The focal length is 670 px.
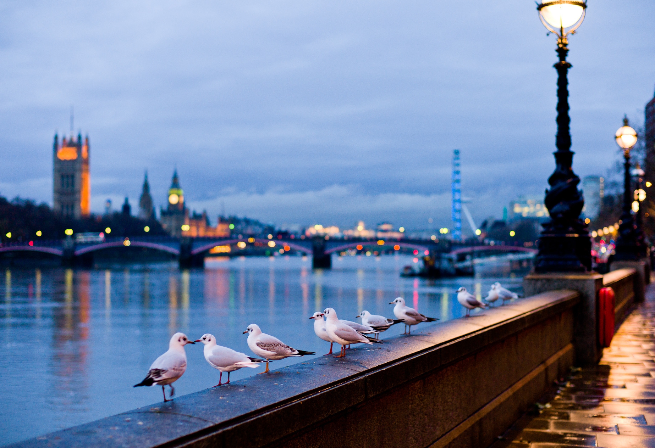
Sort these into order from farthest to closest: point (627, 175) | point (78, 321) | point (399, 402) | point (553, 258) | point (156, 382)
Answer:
point (78, 321) > point (627, 175) > point (553, 258) > point (399, 402) > point (156, 382)

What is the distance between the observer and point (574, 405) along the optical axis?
676cm

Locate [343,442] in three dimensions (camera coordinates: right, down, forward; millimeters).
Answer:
(80, 1067, 3291)

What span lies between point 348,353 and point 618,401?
408 centimetres

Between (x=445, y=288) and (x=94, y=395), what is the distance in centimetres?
5074

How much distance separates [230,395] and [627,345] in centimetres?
940

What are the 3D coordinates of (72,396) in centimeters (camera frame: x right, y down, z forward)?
(-760, 513, 2018)

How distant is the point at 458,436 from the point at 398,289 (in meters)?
62.3

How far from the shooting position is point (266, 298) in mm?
55343

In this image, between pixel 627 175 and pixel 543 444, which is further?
pixel 627 175

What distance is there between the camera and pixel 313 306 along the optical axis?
48.1 meters

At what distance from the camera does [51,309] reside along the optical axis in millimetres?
42904

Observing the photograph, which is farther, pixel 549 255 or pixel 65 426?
pixel 65 426

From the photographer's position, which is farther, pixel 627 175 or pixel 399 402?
pixel 627 175

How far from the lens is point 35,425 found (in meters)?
16.4

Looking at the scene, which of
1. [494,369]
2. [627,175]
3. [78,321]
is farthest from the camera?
[78,321]

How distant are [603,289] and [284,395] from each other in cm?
765

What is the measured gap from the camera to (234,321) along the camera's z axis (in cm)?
3918

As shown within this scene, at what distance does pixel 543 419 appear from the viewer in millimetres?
6202

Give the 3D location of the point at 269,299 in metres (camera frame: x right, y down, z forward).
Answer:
(-4.69, 6.10, 54.62)

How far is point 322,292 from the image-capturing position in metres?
61.4

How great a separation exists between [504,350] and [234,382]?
312 cm

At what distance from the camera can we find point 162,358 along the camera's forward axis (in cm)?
345
